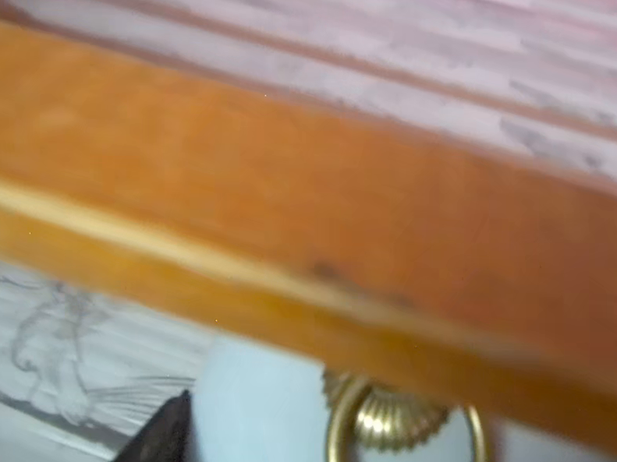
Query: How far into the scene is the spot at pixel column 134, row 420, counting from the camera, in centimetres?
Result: Looks like 19.6 centimetres.
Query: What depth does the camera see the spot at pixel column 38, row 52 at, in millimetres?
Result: Around 67 millimetres.
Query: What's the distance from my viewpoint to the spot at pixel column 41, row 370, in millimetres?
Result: The spot at pixel column 41, row 370 sits about 207 millimetres away.
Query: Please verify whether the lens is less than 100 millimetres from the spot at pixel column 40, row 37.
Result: Yep
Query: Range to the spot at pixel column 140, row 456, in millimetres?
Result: It's 89 millimetres away.
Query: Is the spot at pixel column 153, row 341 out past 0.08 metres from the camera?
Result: Yep
